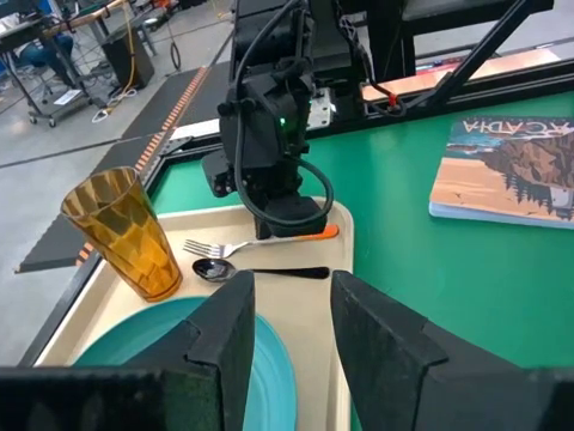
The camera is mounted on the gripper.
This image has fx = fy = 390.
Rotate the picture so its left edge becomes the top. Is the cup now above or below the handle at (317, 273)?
above

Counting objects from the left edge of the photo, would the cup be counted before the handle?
yes

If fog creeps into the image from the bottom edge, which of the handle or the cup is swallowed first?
the handle

